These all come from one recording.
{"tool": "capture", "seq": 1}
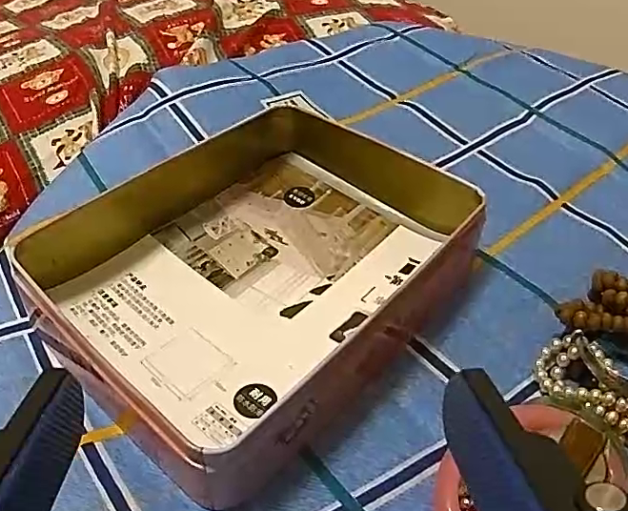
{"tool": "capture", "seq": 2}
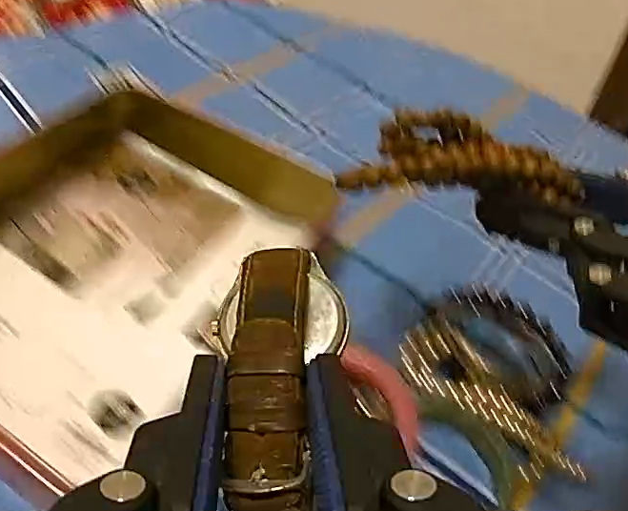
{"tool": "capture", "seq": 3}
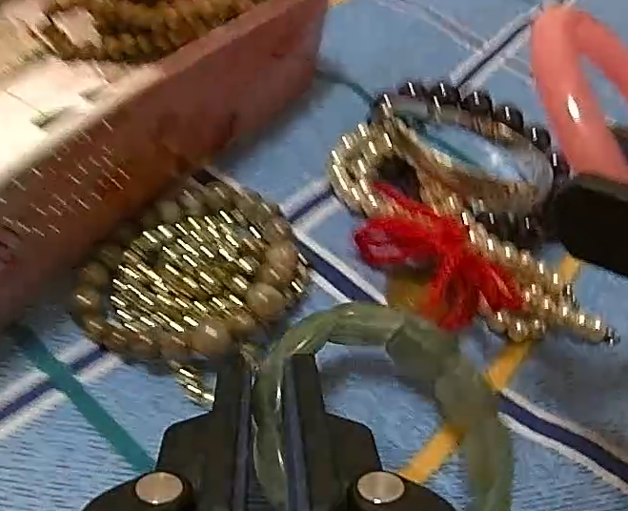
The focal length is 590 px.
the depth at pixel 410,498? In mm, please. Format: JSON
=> {"answer_mm": 82}
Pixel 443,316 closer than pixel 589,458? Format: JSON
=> {"answer": false}
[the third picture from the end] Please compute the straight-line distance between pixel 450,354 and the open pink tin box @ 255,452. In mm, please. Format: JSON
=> {"answer_mm": 117}
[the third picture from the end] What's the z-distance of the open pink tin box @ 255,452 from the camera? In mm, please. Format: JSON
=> {"answer_mm": 197}
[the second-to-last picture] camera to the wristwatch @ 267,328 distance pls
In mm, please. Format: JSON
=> {"answer_mm": 124}
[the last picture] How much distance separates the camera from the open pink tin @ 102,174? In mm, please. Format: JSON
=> {"answer_mm": 145}
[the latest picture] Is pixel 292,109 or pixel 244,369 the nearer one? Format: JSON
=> {"answer": "pixel 244,369"}
